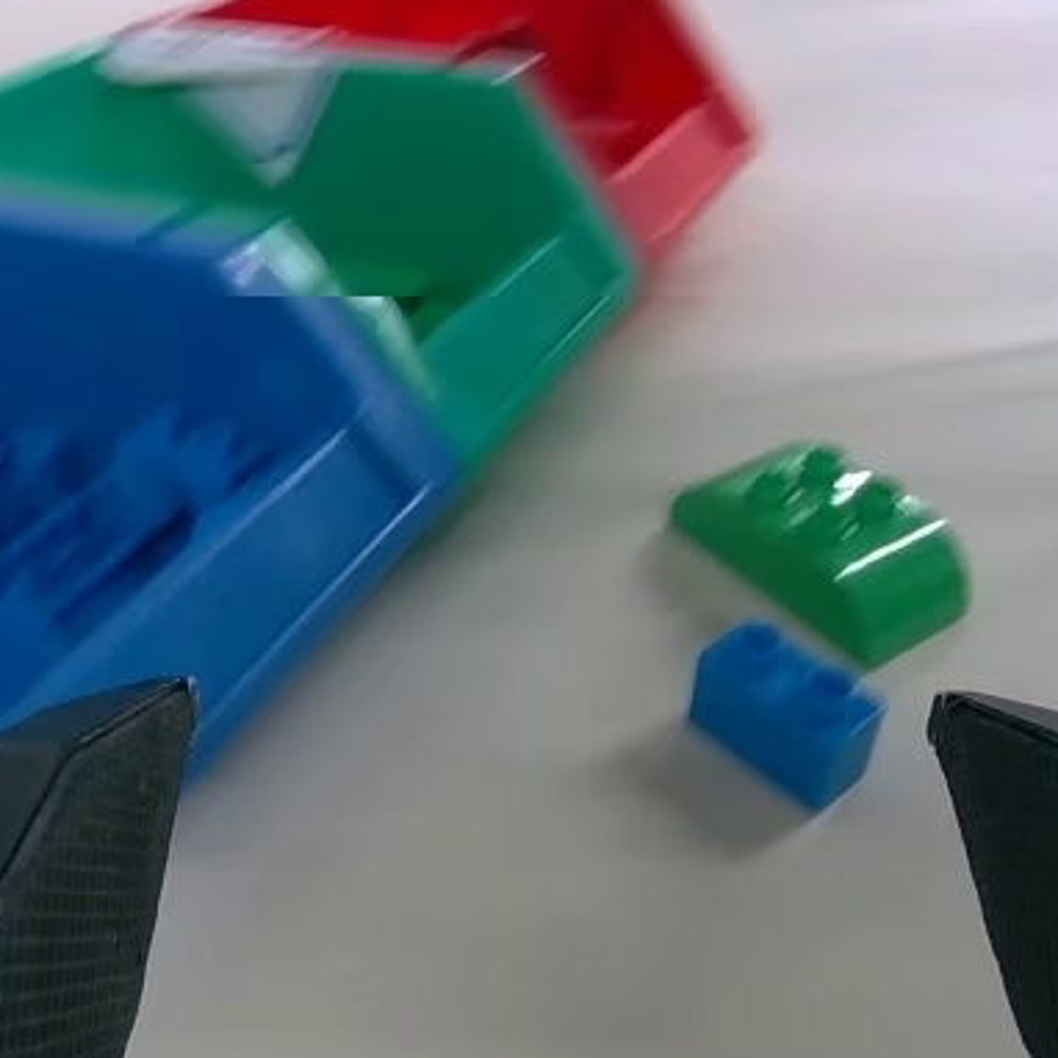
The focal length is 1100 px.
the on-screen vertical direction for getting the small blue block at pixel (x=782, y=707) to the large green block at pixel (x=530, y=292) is up
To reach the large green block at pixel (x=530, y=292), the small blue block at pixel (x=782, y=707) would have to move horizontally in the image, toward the left.
